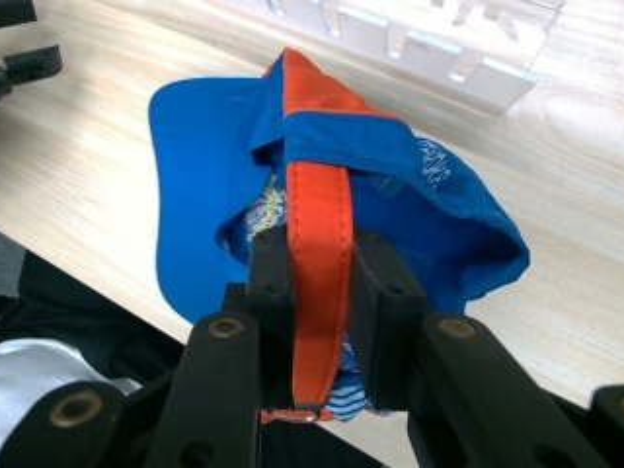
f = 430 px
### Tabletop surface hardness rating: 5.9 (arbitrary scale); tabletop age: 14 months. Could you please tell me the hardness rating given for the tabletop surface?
5.9 (arbitrary scale)

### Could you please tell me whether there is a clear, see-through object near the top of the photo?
Yes, there is a clear, see-through object near the top.

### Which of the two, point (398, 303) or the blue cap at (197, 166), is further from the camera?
the blue cap at (197, 166)

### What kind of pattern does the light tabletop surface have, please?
Wood grain

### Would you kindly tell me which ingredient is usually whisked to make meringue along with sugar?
Egg whites

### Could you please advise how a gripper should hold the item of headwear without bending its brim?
Grip it by the strap

